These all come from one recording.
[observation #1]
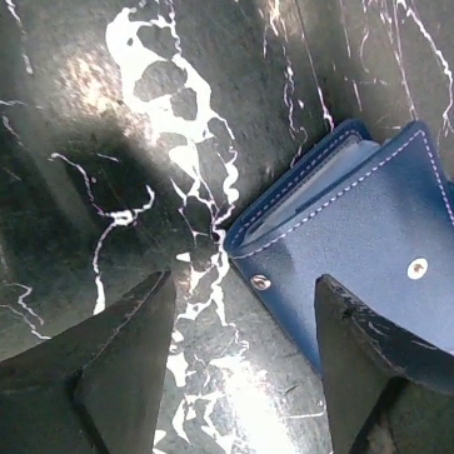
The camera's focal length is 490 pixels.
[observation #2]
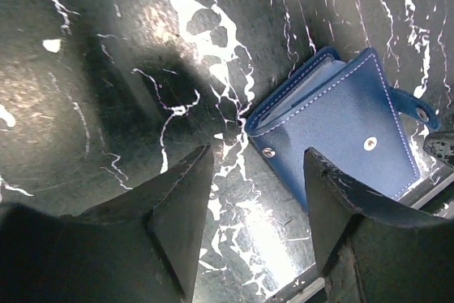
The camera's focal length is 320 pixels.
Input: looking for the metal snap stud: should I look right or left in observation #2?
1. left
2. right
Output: 2
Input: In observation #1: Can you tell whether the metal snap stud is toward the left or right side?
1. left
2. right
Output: 2
